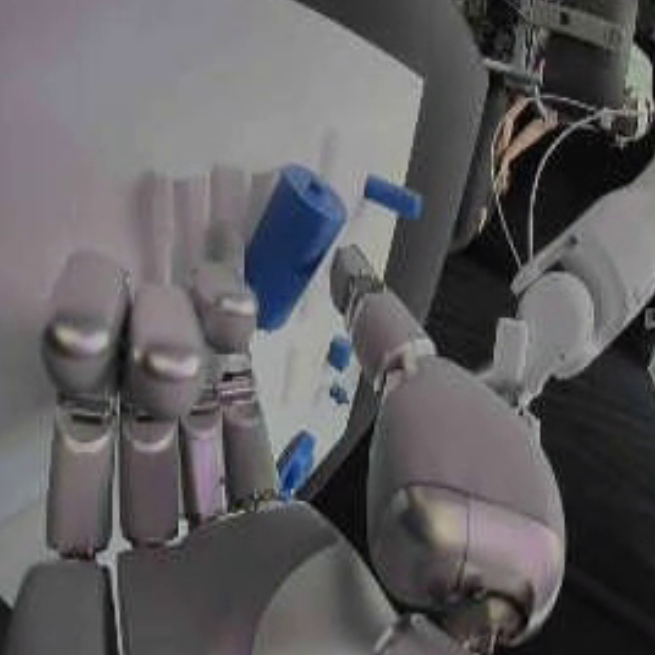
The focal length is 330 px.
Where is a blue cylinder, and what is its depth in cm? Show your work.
Location: (304, 218)
Edge pixels: (255, 235), (319, 264)
Apparent span = sqrt((319 - 255)^2 + (264 - 235)^2) = 70 px
Physical span ≈ 3.3 cm
Depth = focal length * physical span / apparent span = 330 * 3.3 / 70 = 15.6 cm
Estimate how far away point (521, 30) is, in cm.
78.8
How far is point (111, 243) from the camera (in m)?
0.11
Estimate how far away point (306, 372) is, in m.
0.28
